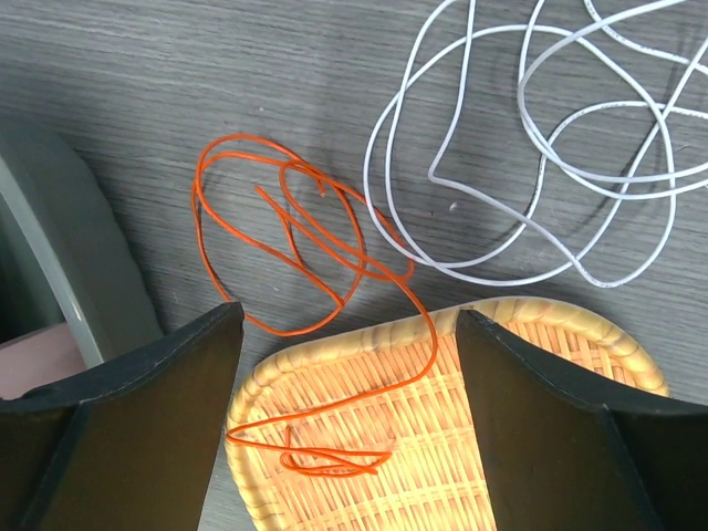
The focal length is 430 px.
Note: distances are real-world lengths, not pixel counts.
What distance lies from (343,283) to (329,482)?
10.5cm

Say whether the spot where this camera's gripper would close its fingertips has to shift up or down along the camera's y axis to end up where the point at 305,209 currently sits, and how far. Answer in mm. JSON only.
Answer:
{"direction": "up", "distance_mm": 43}

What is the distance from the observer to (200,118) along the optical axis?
7.56 inches

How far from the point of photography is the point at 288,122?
18.5cm

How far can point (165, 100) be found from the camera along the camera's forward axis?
193 mm

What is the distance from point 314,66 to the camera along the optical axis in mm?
177

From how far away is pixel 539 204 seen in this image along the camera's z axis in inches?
6.87

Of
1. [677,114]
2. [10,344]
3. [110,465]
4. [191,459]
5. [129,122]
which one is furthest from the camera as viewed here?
[129,122]

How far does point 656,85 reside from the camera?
15.5cm

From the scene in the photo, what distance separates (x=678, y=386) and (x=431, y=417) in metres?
0.106

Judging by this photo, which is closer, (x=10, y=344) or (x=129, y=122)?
(x=10, y=344)

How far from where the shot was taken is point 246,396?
199mm

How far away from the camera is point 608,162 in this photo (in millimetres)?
165

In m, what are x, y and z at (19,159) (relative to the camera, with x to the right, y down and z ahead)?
(-0.121, -0.038, 0.154)

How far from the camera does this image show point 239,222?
0.202 m

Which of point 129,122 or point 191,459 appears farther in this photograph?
point 129,122

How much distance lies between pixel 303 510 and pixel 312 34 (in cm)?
22.7

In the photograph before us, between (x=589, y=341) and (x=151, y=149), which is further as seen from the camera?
(x=151, y=149)

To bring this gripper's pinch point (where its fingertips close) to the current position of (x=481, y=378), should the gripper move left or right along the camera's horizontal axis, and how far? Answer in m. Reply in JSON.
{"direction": "right", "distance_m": 0.037}

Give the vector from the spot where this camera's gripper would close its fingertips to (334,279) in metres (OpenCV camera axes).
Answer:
(-0.007, -0.011, 0.052)

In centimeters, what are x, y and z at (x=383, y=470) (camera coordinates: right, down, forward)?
(1.4, 10.4, 21.7)

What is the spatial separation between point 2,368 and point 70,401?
13.3 cm

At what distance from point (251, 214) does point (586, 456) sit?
0.548 feet

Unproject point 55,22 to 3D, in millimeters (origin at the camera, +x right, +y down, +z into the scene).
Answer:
(-135, -109, 193)

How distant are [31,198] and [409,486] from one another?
207mm

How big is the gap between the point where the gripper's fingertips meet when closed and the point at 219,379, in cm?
4.7

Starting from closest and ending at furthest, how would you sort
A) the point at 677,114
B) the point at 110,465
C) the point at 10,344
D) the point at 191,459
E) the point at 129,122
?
1. the point at 110,465
2. the point at 191,459
3. the point at 677,114
4. the point at 10,344
5. the point at 129,122
